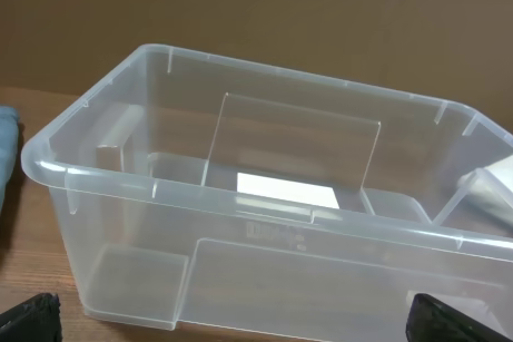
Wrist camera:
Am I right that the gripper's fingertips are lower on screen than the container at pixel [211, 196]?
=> yes
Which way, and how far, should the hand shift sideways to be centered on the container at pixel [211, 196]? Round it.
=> left 1 cm
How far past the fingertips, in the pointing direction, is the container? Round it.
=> 8 cm
